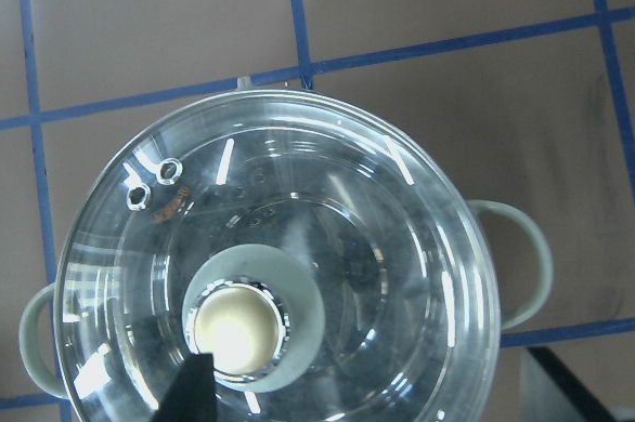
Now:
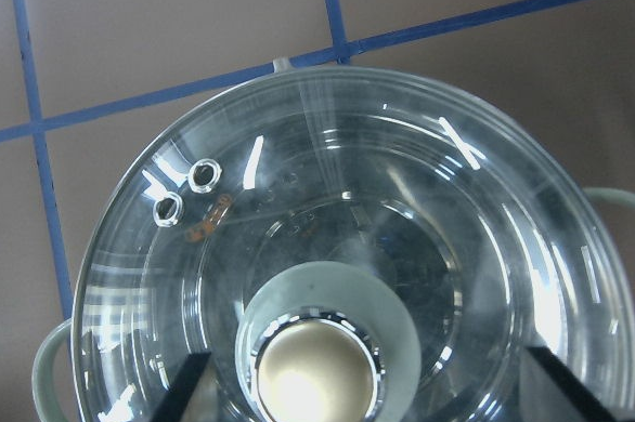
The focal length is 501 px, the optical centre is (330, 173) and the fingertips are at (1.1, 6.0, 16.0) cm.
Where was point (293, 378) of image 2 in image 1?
[220, 326]
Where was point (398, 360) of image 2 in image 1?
[306, 323]
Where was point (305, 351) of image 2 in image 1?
[231, 307]
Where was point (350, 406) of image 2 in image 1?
[261, 350]
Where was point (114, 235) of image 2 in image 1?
[94, 216]
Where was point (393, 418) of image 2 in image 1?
[300, 368]
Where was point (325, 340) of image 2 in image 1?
[247, 301]
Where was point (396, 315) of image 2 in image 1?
[307, 290]
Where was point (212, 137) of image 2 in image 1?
[180, 140]
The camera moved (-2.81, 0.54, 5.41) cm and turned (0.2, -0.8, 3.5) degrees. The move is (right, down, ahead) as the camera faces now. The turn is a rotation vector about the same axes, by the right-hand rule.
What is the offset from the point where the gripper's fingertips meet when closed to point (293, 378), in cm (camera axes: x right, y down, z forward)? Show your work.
Match in image 1: (220, 326)
Lens distortion: small
With the camera's turn undone = (220, 326) rotated by (-0.2, 0.8, -3.5) degrees = (237, 334)
Disparity in x = 237 - 293 = -56 px
Pixels from centre = 237 - 330 = -93 px
Depth = (focal length * move right - pixels from centre * move ahead) / disparity = (501 * (-2.81) - (-93) * 5.41) / (-56) = (-1407.81 - (-503.13)) / (-56) = -904.68 / (-56) = 16.2 cm
Right of the camera = (x - centre x) * depth / focal length = (293 - 330) * 16.2 / 501 = -1.2 cm
Down from the camera = (y - centre y) * depth / focal length = (378 - 173) * 16.2 / 501 = 6.6 cm
Offset = (right, down, depth) - fingertips = (-1.2, 6.6, 16.2) - (1.1, 6.0, 16.0) = (-2.3, 0.6, 0.2) cm
Is that point where the fingertips would close? maybe
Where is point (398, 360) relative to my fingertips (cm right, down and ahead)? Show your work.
Match in image 1: (306, 323)
Lens distortion: small
With the camera's turn undone = (306, 323) rotated by (-0.2, 0.8, -3.5) degrees = (322, 326)
Disparity in x = 322 - 398 = -76 px
Pixels from centre = 322 - 330 = -8 px
Depth = (focal length * move right - pixels from centre * move ahead) / disparity = (501 * (-2.81) - (-8) * 5.41) / (-76) = (-1407.81 - (-43.28)) / (-76) = -1364.53 / (-76) = 18.0 cm
Right of the camera = (x - centre x) * depth / focal length = (398 - 330) * 18.0 / 501 = 2.4 cm
Down from the camera = (y - centre y) * depth / focal length = (360 - 173) * 18.0 / 501 = 6.7 cm
Offset = (right, down, depth) - fingertips = (2.4, 6.7, 18.0) - (1.1, 6.0, 16.0) = (1.3, 0.7, 2.0) cm
Is that point where the fingertips would close? no
